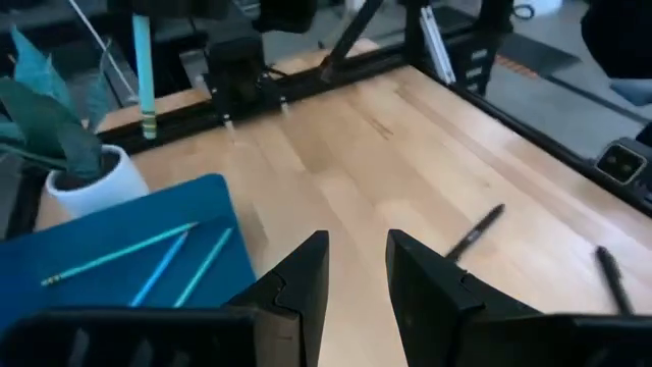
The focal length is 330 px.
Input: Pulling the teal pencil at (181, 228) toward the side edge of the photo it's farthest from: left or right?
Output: Right
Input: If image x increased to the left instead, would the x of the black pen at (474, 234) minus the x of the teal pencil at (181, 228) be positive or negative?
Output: Negative
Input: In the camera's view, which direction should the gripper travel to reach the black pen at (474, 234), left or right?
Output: Right
